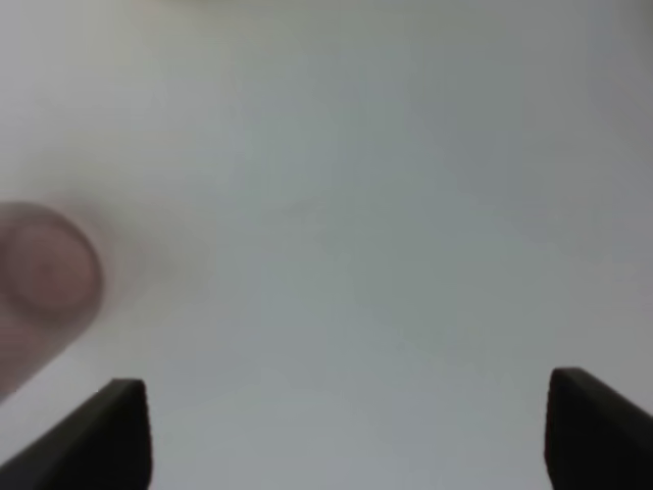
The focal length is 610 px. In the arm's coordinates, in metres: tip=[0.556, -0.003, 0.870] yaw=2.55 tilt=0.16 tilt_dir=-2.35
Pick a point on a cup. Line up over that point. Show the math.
Cup: pixel (46, 270)
Going straight down, the gripper lands at: (323, 242)
Error right in the picture ≈ -0.116 m
Error up in the picture ≈ -0.010 m
Picture right, in the arm's axes = (cos(yaw), sin(yaw)) = (cos(2.55), sin(2.55)) = (-0.830, 0.558)
Picture up, in the arm's axes = (-sin(yaw), cos(yaw)) = (-0.558, -0.830)
Move = error right × picture right + error up × picture up = -0.116 × (-0.830, 0.558) + (-0.010) × (-0.558, -0.830) = (0.102, -0.056) m
Target = tip + move = (0.556, -0.003) + (0.102, -0.056) = (0.658, -0.059) m
Distance to move = √(0.102² + (-0.056)²) = 0.116 m
Lined up already (within 0.02 m)? 0.116 ≥ 0.02, so no
